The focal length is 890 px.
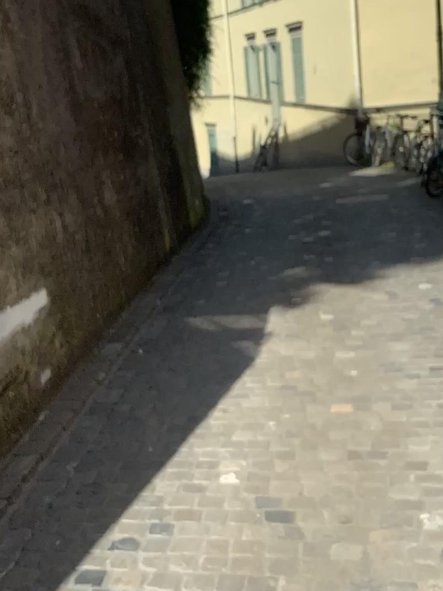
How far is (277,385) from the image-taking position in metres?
4.33

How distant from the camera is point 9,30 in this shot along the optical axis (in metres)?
4.46

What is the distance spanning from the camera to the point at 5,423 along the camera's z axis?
3728mm

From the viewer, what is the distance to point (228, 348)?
196 inches

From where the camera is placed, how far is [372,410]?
3930 mm

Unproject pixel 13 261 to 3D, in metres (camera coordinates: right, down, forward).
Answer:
(-0.96, -0.16, 4.10)

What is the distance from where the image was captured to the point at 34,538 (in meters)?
2.99

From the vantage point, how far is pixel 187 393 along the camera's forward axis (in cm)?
432

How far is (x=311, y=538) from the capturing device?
286cm

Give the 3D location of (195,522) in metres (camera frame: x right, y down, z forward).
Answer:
(-0.09, 0.74, 3.02)

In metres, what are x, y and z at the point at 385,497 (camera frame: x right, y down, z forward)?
(0.55, 0.68, 3.11)

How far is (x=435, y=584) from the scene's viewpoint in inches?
102
